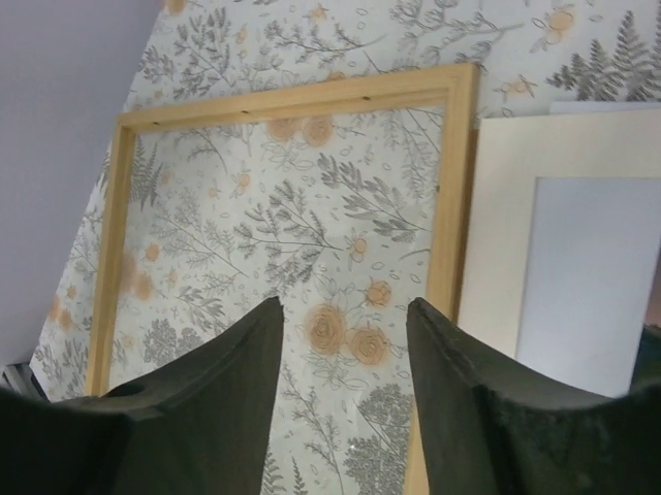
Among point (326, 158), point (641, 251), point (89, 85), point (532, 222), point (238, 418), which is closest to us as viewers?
point (238, 418)

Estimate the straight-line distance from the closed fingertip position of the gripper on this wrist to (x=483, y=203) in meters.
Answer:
0.172

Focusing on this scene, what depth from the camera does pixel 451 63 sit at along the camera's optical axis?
0.999 feet

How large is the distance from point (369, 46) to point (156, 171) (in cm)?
27.0

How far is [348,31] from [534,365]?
282 millimetres

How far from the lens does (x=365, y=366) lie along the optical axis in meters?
0.326

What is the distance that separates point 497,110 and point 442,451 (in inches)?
9.71

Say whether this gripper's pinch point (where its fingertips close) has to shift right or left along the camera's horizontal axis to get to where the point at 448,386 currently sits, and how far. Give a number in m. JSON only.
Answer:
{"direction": "right", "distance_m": 0.019}

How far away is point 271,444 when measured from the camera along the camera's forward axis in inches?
14.57

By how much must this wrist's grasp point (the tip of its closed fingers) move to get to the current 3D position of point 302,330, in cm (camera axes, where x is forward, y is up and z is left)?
(21.1, -4.7, 2.7)

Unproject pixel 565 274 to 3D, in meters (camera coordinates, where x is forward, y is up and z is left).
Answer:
(0.253, -0.016, -0.136)

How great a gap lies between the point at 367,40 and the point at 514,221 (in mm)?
183

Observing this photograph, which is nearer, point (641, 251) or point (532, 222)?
point (641, 251)

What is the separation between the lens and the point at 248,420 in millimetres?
99

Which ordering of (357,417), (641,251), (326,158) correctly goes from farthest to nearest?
(326,158), (357,417), (641,251)

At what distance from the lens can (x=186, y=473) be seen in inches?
2.51

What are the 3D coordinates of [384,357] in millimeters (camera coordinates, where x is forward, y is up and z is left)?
(317, -79, -39)

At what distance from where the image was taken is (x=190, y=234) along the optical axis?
0.447m

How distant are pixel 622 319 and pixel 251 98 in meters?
0.330

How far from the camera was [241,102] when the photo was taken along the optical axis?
0.407 meters

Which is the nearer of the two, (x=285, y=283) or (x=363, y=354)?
(x=363, y=354)

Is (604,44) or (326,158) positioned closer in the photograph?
(604,44)

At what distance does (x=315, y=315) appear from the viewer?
1.163ft

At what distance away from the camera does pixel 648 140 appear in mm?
235

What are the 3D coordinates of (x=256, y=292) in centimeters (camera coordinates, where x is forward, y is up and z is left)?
(39.2, -3.9, 6.4)

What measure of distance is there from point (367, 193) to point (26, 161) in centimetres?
44.8

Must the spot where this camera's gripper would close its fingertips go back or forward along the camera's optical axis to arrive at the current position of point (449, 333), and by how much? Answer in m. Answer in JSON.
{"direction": "back", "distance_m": 0.043}
